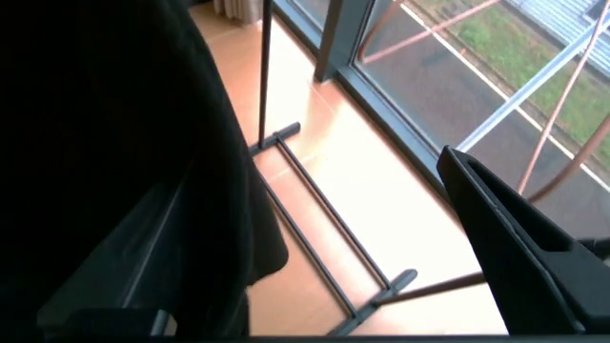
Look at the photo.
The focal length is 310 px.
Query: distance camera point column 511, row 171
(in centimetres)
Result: Approximately 105.0cm
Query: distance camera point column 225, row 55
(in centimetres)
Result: Approximately 152.1cm
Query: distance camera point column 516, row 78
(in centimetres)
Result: Approximately 89.6cm
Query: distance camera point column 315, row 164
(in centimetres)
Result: Approximately 128.7cm
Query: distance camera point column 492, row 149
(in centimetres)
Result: Approximately 107.3cm
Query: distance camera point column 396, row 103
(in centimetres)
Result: Approximately 134.6cm
